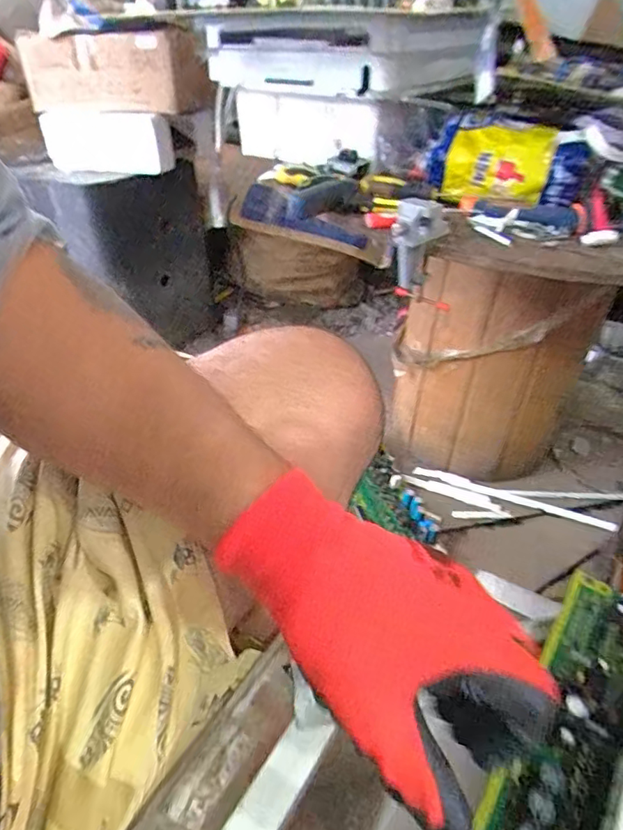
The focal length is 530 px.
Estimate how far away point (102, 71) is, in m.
0.95
